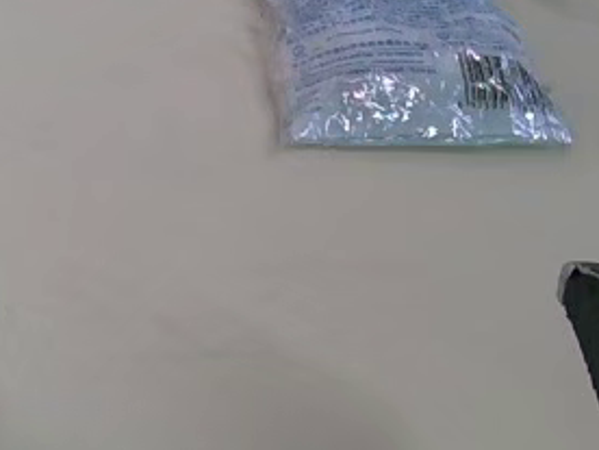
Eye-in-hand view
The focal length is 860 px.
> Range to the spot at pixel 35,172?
16.3 cm
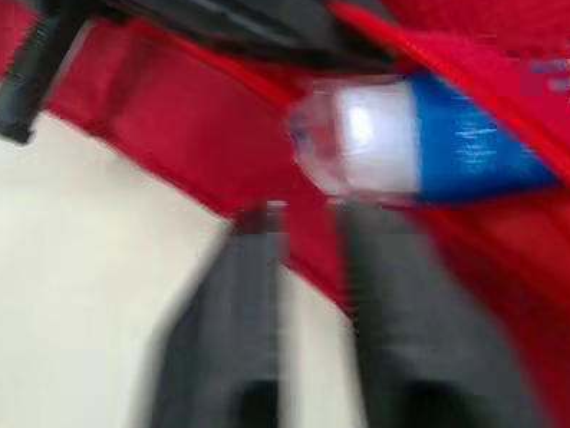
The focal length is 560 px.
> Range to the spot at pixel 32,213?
17.0 cm
